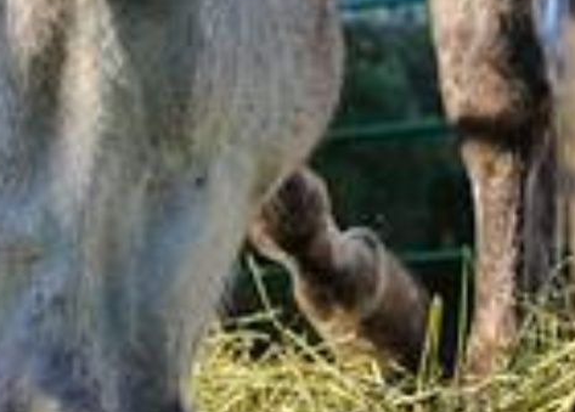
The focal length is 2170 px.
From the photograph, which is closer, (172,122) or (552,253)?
(172,122)

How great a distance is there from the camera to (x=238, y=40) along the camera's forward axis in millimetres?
2228

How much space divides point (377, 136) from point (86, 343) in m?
3.42

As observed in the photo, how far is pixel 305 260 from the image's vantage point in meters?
3.49

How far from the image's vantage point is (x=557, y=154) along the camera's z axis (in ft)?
12.3

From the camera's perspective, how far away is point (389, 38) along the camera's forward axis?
13.7 metres

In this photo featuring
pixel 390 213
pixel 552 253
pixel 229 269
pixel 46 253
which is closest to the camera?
pixel 46 253

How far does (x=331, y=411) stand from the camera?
2560mm

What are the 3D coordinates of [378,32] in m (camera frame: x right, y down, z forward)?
(0.58, -1.11, 13.82)

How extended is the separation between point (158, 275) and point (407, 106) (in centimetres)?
1070

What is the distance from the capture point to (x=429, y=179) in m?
12.0

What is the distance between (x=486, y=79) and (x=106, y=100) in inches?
45.8

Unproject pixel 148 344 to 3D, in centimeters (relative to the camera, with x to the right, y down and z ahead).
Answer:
(-13, 13, 197)

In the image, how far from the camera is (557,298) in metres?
2.64

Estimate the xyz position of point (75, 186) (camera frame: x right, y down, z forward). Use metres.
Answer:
(-0.19, -0.02, 1.94)

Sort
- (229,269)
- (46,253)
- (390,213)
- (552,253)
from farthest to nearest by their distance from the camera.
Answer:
(390,213) > (552,253) > (229,269) > (46,253)

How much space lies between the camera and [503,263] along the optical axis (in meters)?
3.01

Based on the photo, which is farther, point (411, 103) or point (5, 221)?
point (411, 103)

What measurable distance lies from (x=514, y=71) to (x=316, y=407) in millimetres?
681

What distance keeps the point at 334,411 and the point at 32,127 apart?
28.7 inches

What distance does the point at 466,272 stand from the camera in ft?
11.3

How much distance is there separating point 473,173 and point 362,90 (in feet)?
30.5

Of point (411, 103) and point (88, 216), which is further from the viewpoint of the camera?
point (411, 103)
